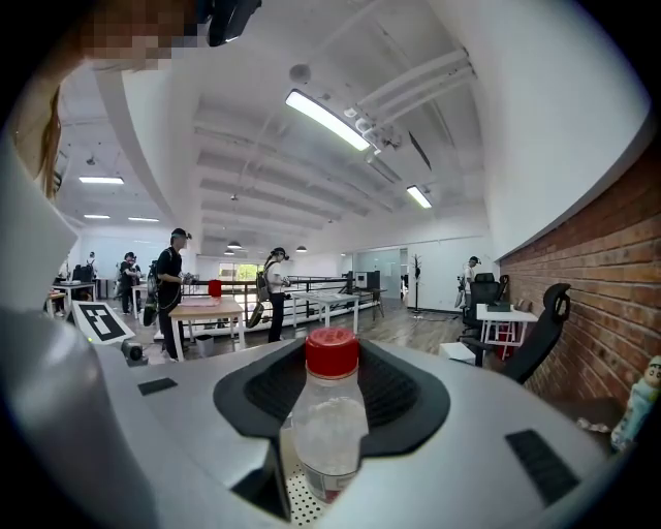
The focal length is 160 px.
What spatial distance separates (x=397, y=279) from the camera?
16.633ft

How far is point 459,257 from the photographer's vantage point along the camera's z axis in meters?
3.607

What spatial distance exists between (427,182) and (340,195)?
8.793 ft

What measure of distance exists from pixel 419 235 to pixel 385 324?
2999 mm

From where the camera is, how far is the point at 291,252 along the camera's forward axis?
6429 mm

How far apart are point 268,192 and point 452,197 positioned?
544.1 cm

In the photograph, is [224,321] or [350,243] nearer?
[224,321]

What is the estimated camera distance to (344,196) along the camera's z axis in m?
4.877

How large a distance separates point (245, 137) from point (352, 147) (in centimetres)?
193.9

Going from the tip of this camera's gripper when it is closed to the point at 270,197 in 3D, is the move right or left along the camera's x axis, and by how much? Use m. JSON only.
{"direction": "left", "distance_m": 2.013}

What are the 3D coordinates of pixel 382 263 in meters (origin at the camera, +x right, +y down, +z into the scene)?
(1.812, 0.036, 5.475)

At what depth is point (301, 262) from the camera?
21.324 feet

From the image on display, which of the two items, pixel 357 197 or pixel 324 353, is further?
pixel 357 197

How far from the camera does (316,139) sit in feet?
7.619

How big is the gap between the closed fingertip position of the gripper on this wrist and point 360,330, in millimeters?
3375

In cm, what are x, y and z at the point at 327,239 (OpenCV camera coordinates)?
(-21.7, -110.1, 711.1)

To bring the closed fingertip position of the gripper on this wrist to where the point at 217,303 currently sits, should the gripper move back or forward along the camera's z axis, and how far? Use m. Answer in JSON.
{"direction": "forward", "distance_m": 1.700}

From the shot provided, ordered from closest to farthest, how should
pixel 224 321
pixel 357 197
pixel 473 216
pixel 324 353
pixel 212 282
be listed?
pixel 324 353 < pixel 212 282 < pixel 224 321 < pixel 473 216 < pixel 357 197

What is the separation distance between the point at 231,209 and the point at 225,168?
248.8 cm

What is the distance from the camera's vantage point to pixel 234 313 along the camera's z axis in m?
1.540

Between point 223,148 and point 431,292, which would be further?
point 431,292

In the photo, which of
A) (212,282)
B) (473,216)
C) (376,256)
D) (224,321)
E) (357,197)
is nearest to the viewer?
(212,282)

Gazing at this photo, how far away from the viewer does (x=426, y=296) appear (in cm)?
425.2

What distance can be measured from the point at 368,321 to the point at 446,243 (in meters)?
3.157

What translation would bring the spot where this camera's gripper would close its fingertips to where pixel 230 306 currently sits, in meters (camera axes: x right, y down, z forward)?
(-1.302, 0.505, 1.649)

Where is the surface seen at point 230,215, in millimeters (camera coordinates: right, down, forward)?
(-3873, -1812, 5172)

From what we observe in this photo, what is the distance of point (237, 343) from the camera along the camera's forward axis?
2197mm
